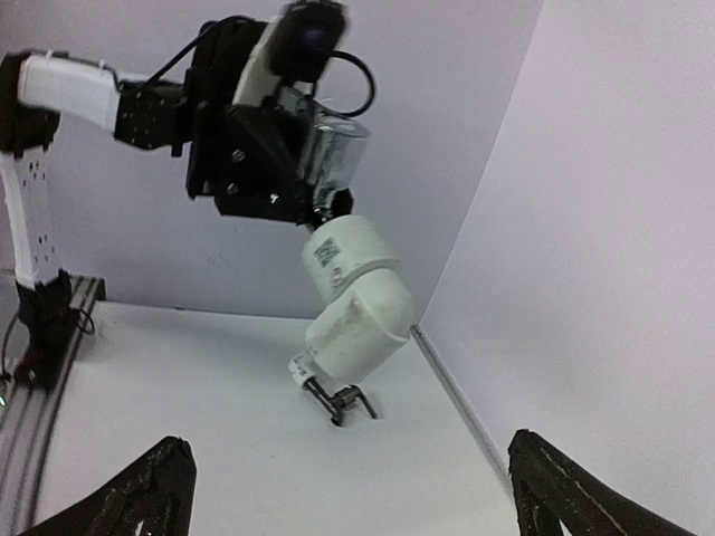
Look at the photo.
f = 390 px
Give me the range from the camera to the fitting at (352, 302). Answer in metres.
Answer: 0.145 metres
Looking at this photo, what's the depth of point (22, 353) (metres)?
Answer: 0.467 metres
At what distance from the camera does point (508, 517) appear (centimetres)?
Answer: 49.6 centimetres
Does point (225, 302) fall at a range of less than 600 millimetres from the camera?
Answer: No
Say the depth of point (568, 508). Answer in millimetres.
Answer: 61 millimetres
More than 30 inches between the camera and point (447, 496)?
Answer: No
